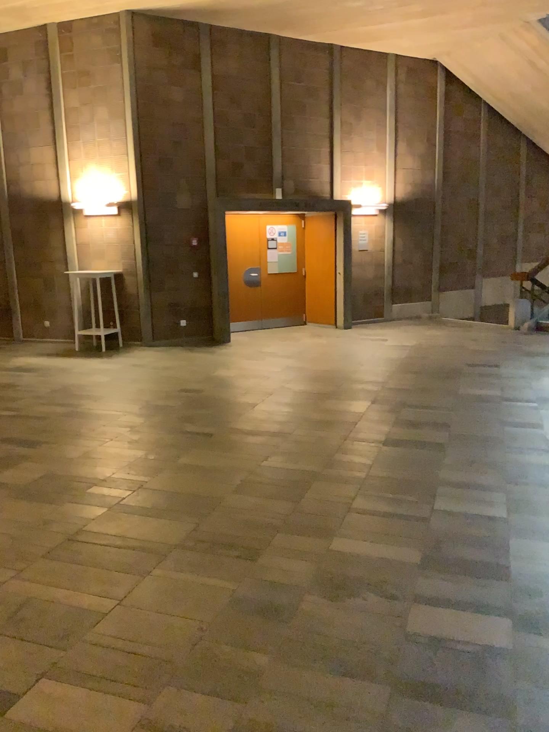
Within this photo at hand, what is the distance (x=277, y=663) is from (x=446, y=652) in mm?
632

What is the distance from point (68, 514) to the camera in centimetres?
351

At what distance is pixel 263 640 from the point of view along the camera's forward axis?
7.77ft

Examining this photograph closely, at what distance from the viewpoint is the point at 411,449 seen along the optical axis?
450cm

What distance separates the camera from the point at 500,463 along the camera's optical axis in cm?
417

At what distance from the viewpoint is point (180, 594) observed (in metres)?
2.69

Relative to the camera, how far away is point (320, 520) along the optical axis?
3395mm

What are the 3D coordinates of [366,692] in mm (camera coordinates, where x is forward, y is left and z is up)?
(2088, -318, -1145)

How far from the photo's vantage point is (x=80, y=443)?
4.74 meters

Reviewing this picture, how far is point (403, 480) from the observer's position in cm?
392

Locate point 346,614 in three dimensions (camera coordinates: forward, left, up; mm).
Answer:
(2523, -301, -1064)

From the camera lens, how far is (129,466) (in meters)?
4.25

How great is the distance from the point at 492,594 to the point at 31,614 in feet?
6.45

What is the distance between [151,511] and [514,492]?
2175mm

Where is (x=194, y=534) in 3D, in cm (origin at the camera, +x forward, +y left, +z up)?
(325, 42, -94)

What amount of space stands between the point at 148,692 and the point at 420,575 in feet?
4.36

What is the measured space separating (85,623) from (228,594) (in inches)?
23.8
